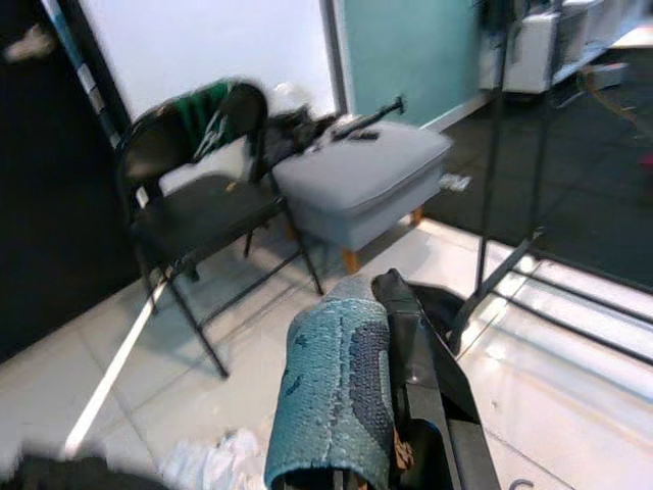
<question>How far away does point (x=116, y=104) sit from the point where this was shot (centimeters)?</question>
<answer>120.0 centimeters</answer>
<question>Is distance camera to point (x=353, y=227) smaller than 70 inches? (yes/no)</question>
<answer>yes</answer>
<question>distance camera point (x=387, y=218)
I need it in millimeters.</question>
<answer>1269 millimeters</answer>
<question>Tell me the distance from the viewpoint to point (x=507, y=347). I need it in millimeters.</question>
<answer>1034 millimeters</answer>
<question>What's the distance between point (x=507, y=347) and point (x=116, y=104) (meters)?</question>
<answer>1.264 meters</answer>
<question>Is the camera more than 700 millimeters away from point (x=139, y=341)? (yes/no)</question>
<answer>yes</answer>
